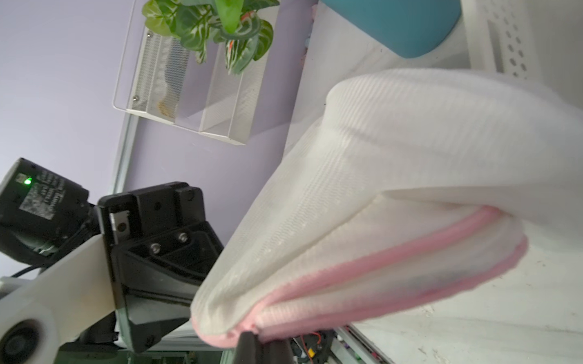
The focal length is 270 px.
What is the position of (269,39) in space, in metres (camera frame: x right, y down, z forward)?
(-0.032, -0.173, 0.363)

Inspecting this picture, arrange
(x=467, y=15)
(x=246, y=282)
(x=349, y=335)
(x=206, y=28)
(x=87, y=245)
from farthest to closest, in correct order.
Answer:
1. (x=349, y=335)
2. (x=206, y=28)
3. (x=467, y=15)
4. (x=87, y=245)
5. (x=246, y=282)

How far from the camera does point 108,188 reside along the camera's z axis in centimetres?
61.9

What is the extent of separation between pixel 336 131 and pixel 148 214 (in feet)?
0.47

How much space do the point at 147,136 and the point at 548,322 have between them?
2.378ft

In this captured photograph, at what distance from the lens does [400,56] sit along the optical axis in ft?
1.52

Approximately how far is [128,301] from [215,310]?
0.335 ft

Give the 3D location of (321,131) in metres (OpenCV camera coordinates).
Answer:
(0.012, -0.020, 0.121)

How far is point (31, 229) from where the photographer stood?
18.1 centimetres

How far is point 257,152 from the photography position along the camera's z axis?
78.9 cm

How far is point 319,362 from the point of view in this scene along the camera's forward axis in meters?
0.47

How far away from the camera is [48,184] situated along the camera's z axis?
0.626 feet

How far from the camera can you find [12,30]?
0.51 m

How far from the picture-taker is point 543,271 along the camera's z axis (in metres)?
0.27

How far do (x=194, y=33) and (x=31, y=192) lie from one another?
0.730ft

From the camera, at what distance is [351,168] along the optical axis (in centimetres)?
10.4

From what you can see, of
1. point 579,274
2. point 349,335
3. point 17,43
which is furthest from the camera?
point 17,43

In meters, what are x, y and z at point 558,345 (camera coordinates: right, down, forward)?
(0.215, 0.125, 0.249)

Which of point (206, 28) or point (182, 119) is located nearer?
point (206, 28)

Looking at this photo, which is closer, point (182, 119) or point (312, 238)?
point (312, 238)

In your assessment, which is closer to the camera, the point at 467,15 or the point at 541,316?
the point at 541,316

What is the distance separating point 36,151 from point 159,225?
1.953 ft

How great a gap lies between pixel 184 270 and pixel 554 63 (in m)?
0.37
